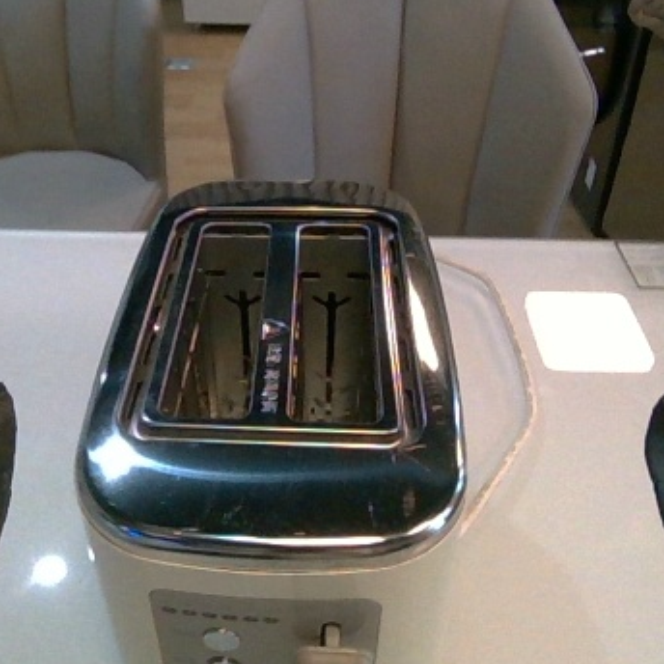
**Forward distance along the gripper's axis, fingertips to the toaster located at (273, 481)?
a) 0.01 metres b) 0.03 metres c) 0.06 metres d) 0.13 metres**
d) 0.13 metres

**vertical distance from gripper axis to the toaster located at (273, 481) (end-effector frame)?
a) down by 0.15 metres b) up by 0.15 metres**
a) down by 0.15 metres

